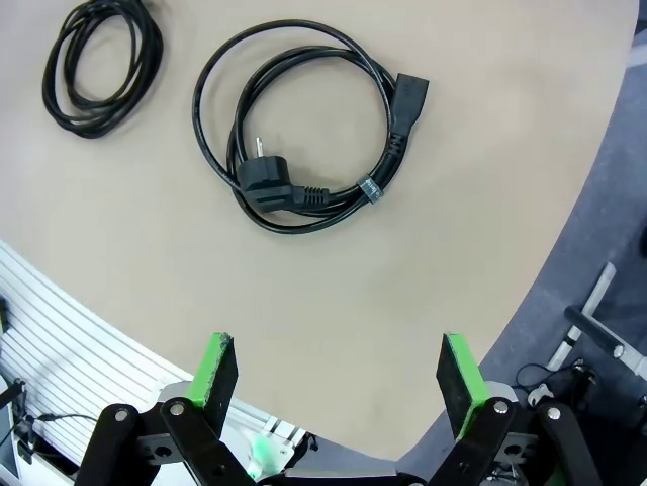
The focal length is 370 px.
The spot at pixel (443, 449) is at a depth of 137.8 cm.
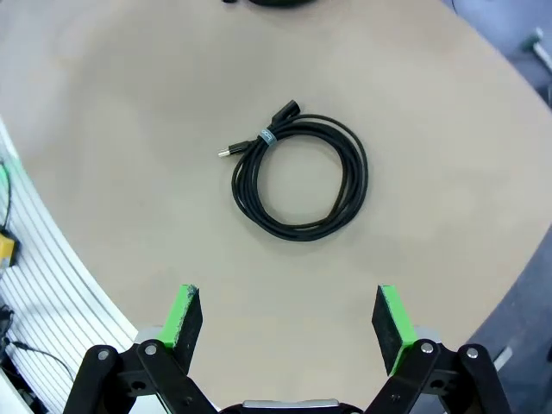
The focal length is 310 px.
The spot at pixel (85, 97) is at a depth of 36.8 cm.
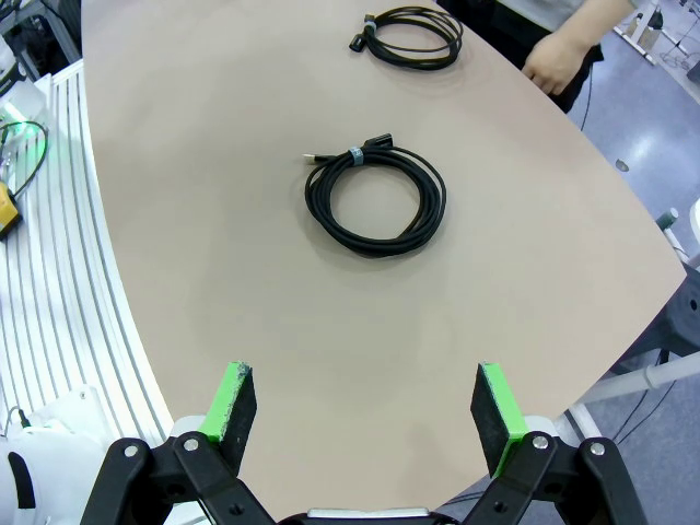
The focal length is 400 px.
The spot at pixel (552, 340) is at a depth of 35.3 cm.
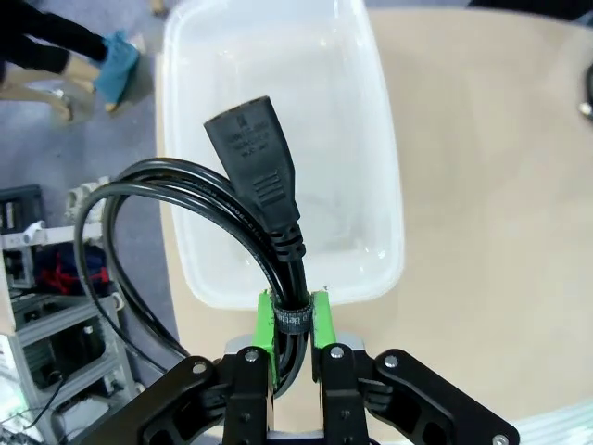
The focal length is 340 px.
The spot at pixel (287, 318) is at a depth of 13.4 cm.
